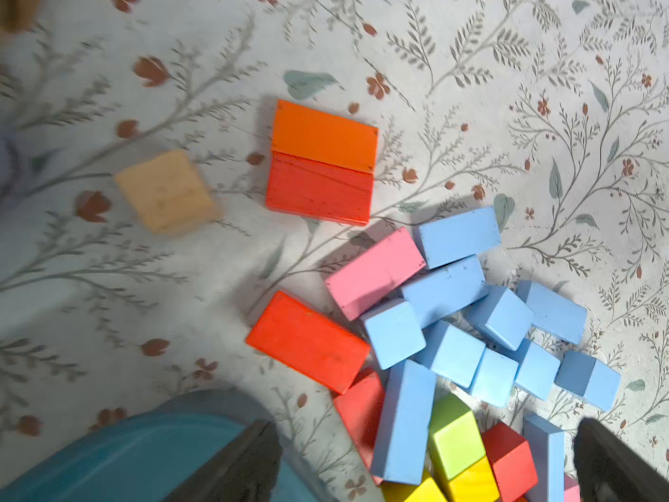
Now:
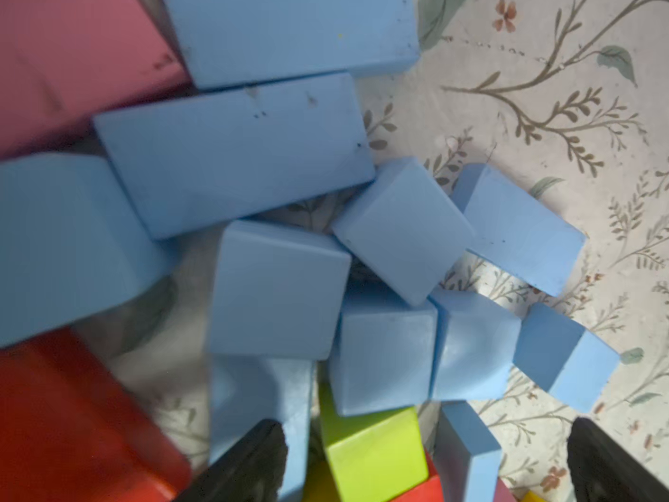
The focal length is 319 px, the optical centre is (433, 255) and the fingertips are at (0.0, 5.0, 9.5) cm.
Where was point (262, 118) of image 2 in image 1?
[449, 278]
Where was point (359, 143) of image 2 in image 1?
[482, 280]
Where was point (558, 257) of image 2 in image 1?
[573, 321]
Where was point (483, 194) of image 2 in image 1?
[532, 295]
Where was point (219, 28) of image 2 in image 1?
[436, 248]
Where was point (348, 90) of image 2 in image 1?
[476, 261]
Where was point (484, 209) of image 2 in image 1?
[534, 301]
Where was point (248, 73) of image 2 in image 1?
[444, 261]
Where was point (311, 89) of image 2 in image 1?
[464, 263]
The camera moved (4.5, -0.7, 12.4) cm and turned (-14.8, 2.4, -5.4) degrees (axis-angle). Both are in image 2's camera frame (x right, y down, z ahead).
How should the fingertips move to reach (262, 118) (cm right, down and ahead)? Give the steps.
Same point in image 1: (449, 278)
Lens distortion: small
Corrected for the turn = (449, 278) rotated by (14.8, -2.4, 5.4) degrees = (437, 196)
Parallax in x = 437 - 262 = 175 px
Pixels from centre = 437 - 433 = 4 px
Depth = (focal length * move right - pixels from centre * move ahead) / parallax = (319 * 4.5 - 4 * 12.4) / 175 = (1435.5 - 49.6) / 175 = 1385.9 / 175 = 7.9 cm
Right of the camera: about -4.2 cm
Down from the camera: about -3.2 cm
From the fingertips = (right, down, depth) - fingertips = (-4.2, -3.2, 7.9) - (0.0, 5.0, 9.5) = (-4.2, -8.2, -1.6) cm
Is that point where the fingertips would close? no
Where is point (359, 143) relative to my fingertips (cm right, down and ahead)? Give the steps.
Same point in image 1: (482, 280)
Lens distortion: small
Corrected for the turn = (482, 280) rotated by (14.8, -2.4, 5.4) degrees = (470, 201)
Parallax in x = 470 - 359 = 111 px
Pixels from centre = 470 - 433 = 37 px
Depth = (focal length * move right - pixels from centre * move ahead) / parallax = (319 * 4.5 - 37 * 12.4) / 111 = (1435.5 - 458.8) / 111 = 976.7 / 111 = 8.8 cm
Right of the camera: about -2.0 cm
Down from the camera: about -2.9 cm
From the fingertips = (right, down, depth) - fingertips = (-2.0, -2.9, 8.8) - (0.0, 5.0, 9.5) = (-2.0, -7.9, -0.7) cm
Is that point where the fingertips would close? no
